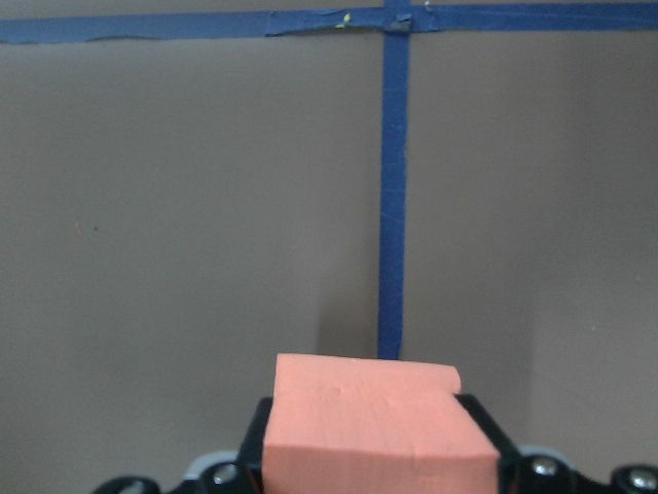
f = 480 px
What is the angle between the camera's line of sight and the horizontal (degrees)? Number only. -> 82
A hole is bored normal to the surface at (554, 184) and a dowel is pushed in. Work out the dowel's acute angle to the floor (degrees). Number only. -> 90
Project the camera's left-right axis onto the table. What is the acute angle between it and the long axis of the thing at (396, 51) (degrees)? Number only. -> 90
